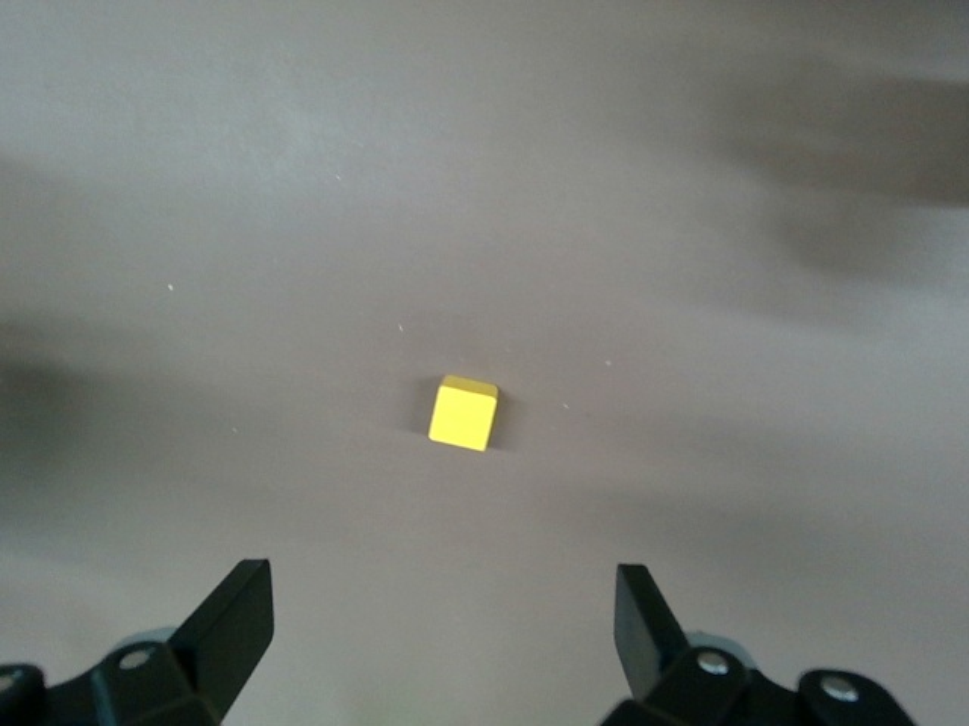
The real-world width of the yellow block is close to 0.051 metres.
